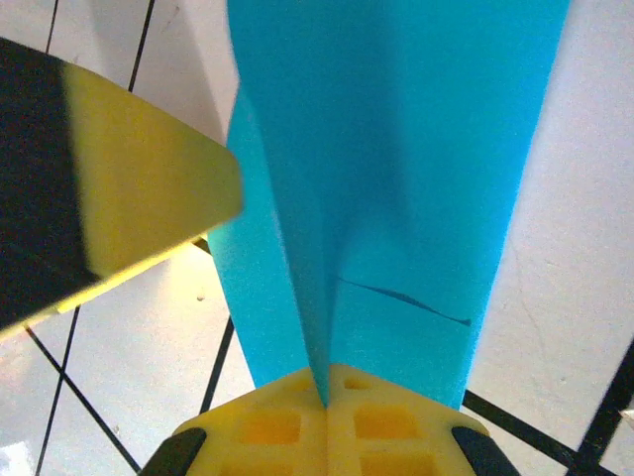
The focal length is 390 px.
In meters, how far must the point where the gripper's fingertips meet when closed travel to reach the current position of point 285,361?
0.029

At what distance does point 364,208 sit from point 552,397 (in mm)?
60

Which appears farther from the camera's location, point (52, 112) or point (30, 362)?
point (30, 362)

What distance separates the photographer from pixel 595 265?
78 mm

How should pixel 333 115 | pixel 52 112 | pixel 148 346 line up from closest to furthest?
pixel 52 112 < pixel 333 115 < pixel 148 346

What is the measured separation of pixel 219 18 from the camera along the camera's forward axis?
0.145 m

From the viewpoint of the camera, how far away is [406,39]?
0.326 ft

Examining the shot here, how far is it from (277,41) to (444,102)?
0.203 feet

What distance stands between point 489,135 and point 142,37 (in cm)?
16.1

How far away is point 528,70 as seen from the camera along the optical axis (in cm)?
8.6

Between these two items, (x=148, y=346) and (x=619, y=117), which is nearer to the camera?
(x=619, y=117)

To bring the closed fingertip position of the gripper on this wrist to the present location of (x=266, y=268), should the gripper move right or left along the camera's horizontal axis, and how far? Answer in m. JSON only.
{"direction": "left", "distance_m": 0.018}

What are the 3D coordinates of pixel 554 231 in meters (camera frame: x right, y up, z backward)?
(0.051, 0.002, -0.083)

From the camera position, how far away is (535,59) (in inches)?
3.36

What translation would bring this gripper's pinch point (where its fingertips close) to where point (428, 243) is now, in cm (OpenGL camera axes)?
(2.5, 3.4, -0.3)

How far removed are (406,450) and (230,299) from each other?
3.49 inches

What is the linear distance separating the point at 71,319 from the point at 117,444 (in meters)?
0.068

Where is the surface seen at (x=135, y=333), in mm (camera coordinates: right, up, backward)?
(-77, -39, -166)

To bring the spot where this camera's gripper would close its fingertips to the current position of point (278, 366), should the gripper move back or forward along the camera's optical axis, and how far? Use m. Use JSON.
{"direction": "forward", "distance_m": 0.028}

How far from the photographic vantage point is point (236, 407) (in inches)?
2.80

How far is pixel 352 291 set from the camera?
10.6 cm

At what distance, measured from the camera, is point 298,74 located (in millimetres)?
119

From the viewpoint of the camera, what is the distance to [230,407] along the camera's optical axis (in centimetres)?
7.1

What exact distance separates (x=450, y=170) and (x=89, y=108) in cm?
7.6

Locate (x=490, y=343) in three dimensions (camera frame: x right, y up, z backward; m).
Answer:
(0.040, -0.023, -0.089)

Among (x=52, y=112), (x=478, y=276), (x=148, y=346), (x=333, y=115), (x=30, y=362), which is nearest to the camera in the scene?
(x=52, y=112)
